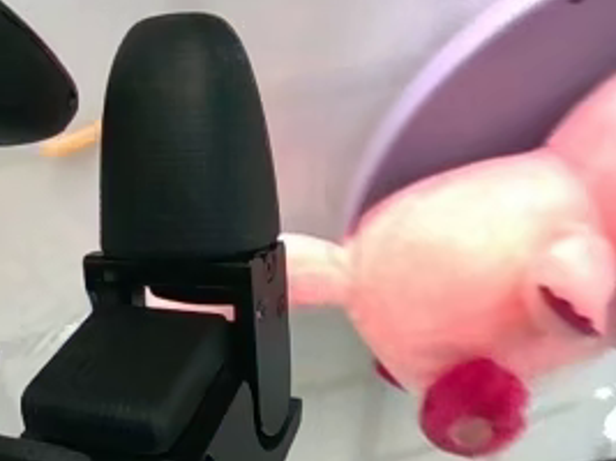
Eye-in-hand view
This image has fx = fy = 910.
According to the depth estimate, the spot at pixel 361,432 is 48 cm from the camera.
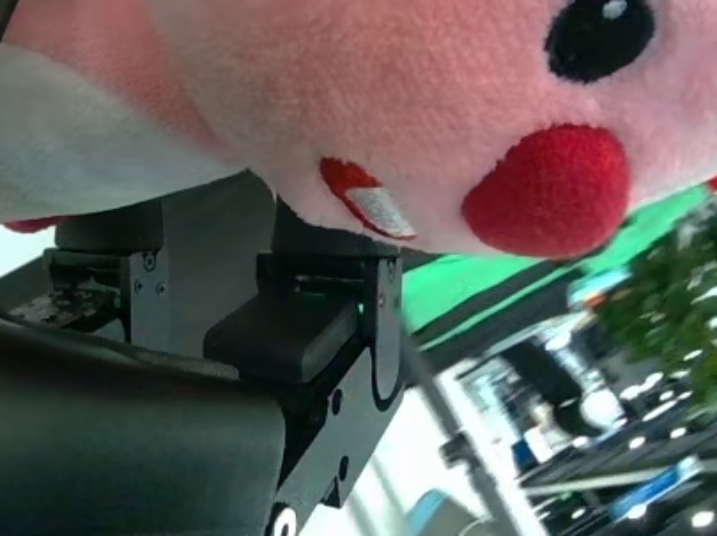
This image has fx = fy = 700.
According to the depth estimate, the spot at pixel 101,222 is 13 cm from the camera.
